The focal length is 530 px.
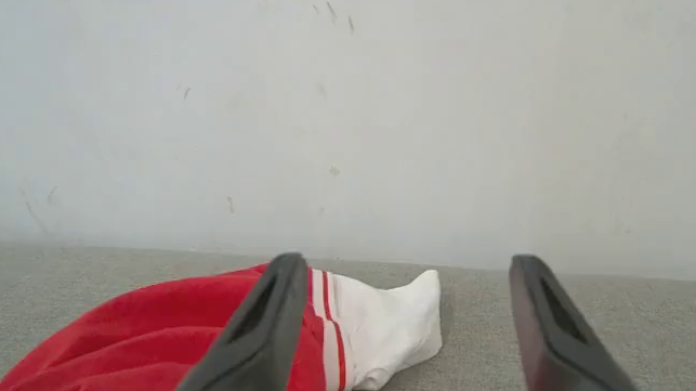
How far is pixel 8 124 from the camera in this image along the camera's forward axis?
0.644m

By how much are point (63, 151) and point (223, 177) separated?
19.0 cm

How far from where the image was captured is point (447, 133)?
0.536 m

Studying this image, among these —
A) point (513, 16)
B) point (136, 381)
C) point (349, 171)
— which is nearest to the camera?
point (136, 381)

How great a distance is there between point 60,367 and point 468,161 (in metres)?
0.410

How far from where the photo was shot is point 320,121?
560 millimetres

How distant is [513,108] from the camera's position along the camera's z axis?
0.511 metres

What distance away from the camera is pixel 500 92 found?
1.664 feet

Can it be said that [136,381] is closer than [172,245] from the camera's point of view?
Yes

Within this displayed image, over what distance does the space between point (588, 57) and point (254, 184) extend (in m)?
0.370

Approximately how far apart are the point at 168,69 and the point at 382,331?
1.233 feet

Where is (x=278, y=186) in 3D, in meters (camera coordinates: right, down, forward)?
(-0.076, -0.010, 0.604)

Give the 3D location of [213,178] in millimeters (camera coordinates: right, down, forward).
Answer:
(-148, -19, 616)

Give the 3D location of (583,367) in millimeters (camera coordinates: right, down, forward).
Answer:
(34, 25, 73)

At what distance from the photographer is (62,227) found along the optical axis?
0.693 metres

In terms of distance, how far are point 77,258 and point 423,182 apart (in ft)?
1.096

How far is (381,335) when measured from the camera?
34.1cm

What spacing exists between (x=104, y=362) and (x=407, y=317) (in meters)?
0.186

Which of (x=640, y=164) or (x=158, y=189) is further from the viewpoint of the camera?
(x=158, y=189)

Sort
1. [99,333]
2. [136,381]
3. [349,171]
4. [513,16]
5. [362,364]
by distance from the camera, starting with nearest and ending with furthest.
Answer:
[136,381] → [99,333] → [362,364] → [513,16] → [349,171]

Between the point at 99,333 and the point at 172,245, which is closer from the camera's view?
the point at 99,333

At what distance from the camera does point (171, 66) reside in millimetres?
571

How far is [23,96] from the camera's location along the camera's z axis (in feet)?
2.049
